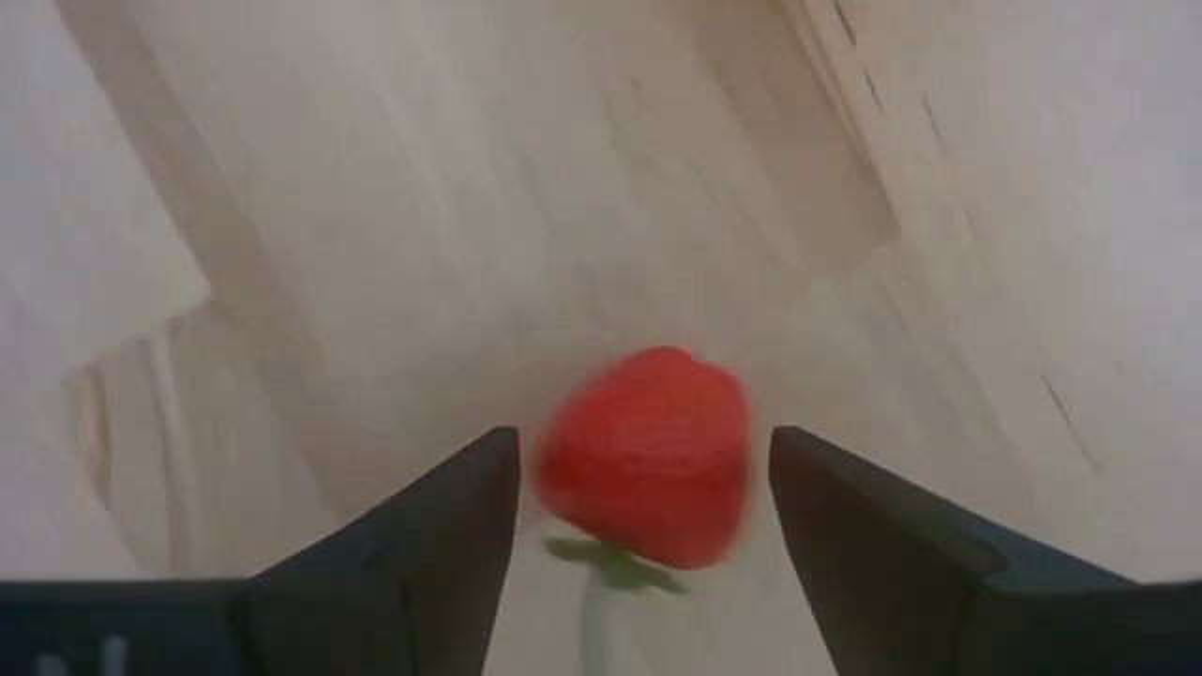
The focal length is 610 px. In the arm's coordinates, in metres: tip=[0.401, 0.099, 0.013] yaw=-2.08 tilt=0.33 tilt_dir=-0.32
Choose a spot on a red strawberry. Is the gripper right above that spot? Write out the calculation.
Red strawberry: pixel (643, 457)
Spot straight below the gripper: (654, 444)
Offset right in the picture ≈ -0.003 m
Offset up in the picture ≈ -0.001 m
Picture right, in the arm's axes = (cos(yaw), sin(yaw)) = (cos(-2.08), sin(-2.08)) = (-0.487, -0.873)
Picture up, in the arm's axes = (-sin(yaw), cos(yaw)) = (0.873, -0.487)
Move = offset right * picture right + offset up * picture up = -0.003 * (-0.487, -0.873) + (-0.001) * (0.873, -0.487) = (0.001, 0.003) m
Target = tip + move = (0.401, 0.099) + (0.001, 0.003) = (0.402, 0.102) m
Length of the move = sqrt(0.001^2 + 0.003^2) = 0.003 m
Lined up (within 0.02 m)? 0.003 < 0.02, so yes
